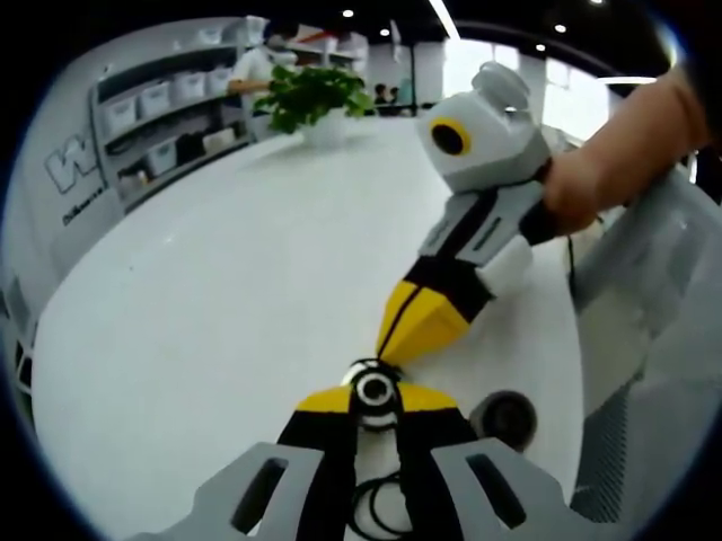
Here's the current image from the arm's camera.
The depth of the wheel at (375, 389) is 4.5 inches.
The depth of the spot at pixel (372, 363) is 5.2 inches.
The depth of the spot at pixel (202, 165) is 68.7 inches.
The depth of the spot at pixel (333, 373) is 5.9 inches.
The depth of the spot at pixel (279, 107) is 21.8 inches.
